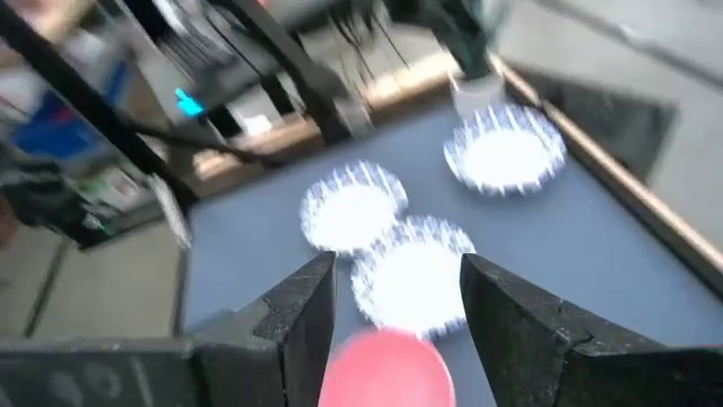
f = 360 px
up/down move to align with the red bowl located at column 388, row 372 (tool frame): down: 31cm
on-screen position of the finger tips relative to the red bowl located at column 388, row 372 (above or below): above
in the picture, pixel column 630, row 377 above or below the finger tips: below
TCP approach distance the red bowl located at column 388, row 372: 26cm
